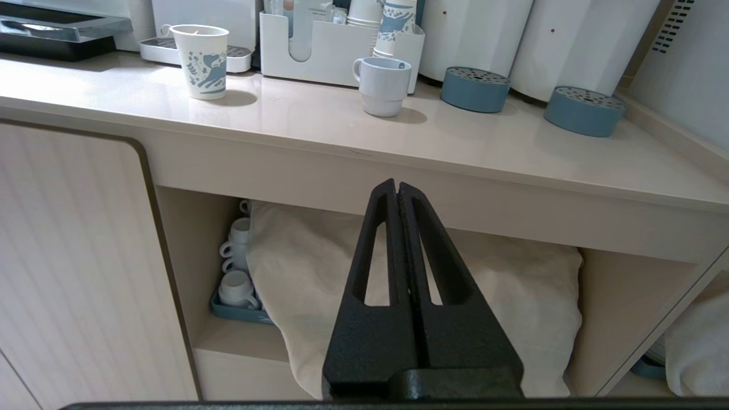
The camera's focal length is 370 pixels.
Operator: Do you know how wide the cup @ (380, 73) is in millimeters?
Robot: 72
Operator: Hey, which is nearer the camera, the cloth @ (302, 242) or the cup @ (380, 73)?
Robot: cup
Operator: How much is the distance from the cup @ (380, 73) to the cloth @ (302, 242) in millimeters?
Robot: 391
